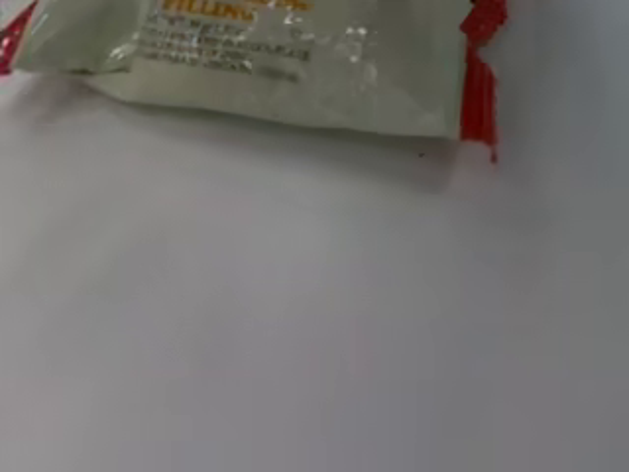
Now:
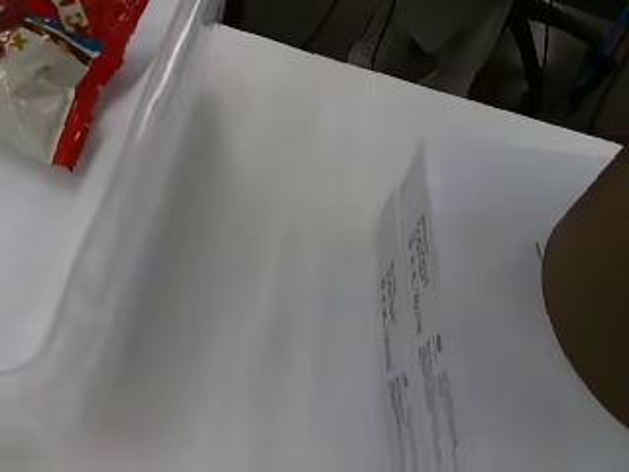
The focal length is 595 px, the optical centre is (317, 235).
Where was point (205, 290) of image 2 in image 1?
out of view
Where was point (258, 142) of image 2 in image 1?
out of view
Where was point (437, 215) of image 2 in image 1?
out of view
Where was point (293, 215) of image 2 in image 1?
out of view
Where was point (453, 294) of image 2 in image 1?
out of view
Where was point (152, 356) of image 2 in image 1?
out of view
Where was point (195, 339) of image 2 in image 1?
out of view
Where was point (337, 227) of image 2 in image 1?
out of view
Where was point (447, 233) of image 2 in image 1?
out of view
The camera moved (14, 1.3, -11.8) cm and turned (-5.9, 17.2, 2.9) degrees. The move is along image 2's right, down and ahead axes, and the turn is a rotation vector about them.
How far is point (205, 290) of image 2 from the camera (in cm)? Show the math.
In image 1: out of view, so can't triangulate
Depth: about 38.0 cm
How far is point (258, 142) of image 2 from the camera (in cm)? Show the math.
In image 1: out of view, so can't triangulate
Depth: about 45.2 cm
